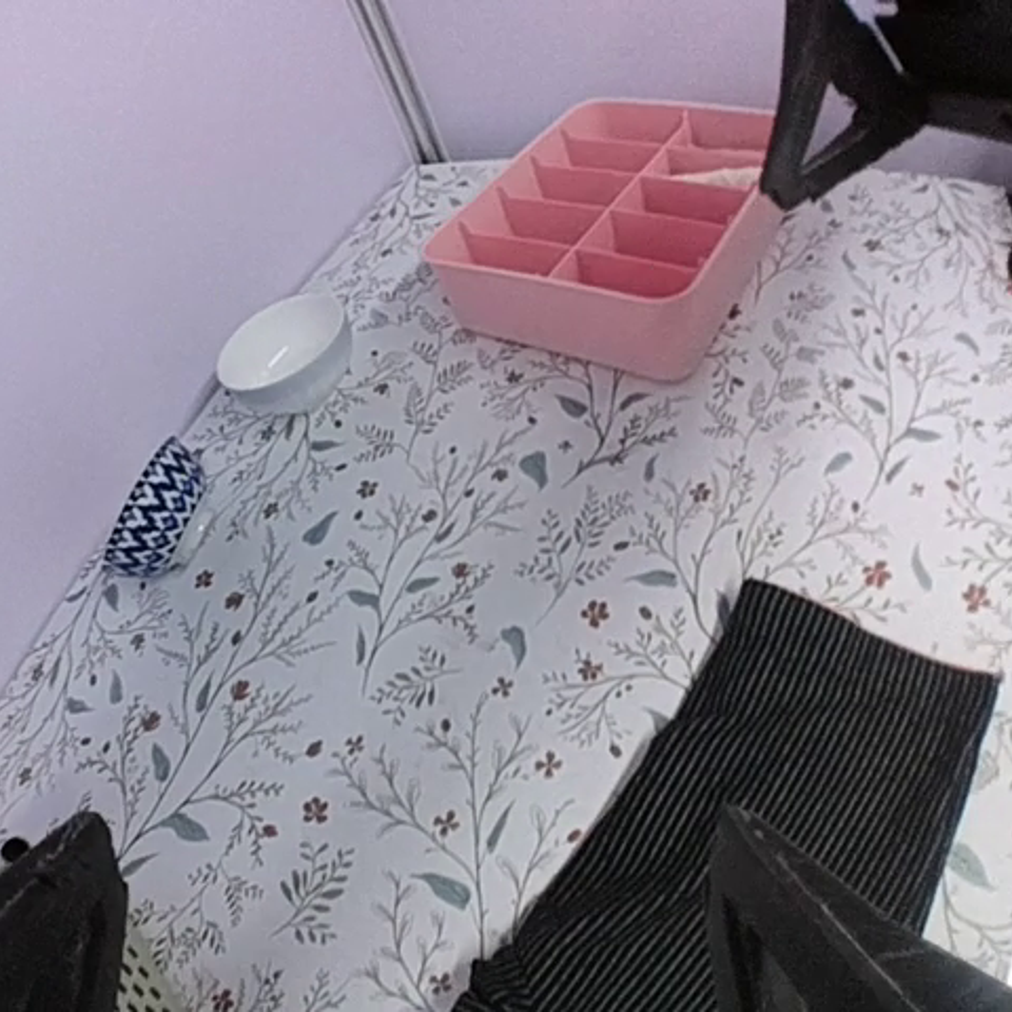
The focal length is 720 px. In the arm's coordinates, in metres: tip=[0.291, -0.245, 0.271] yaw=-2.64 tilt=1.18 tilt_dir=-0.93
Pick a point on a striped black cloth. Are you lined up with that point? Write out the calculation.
Striped black cloth: pixel (812, 726)
Going straight down, the gripper lands at: (596, 951)
Error right in the picture: about 0.120 m
Error up in the picture: about 0.092 m
Picture right, in the arm's axes = (cos(yaw), sin(yaw)) = (cos(-2.64), sin(-2.64)) = (-0.877, -0.481)
Picture up, in the arm's axes = (-sin(yaw), cos(yaw)) = (0.481, -0.877)
Move = error right * picture right + error up * picture up = 0.120 * (-0.877, -0.481) + 0.092 * (0.481, -0.877) = (-0.061, -0.138) m
New position = tip + move = (0.291, -0.245) + (-0.061, -0.138) = (0.230, -0.383) m
Length of the move = sqrt((-0.061)^2 + (-0.138)^2) = 0.151 m
Lined up (within 0.02 m)? 0.151 >= 0.02, so no
